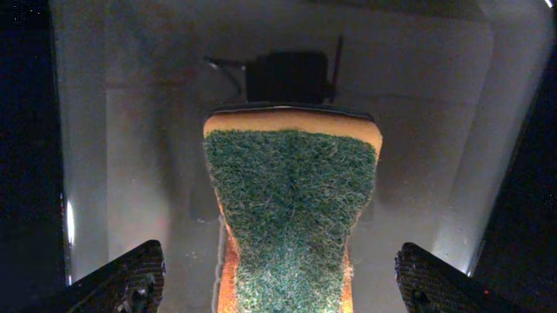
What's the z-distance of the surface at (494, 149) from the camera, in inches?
4.3in
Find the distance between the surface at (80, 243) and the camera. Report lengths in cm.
12.0cm
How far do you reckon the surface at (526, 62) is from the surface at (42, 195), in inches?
7.4in
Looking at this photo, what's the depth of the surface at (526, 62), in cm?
10.0cm
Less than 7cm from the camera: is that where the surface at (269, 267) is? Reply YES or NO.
NO
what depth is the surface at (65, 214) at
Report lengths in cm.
11.5cm
